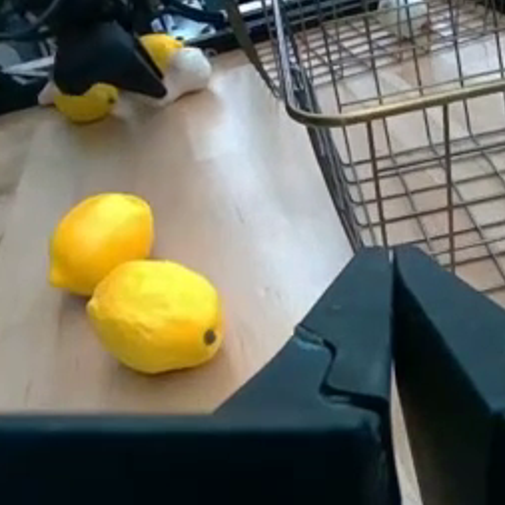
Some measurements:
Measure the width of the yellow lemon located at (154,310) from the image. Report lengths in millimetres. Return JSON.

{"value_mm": 57}

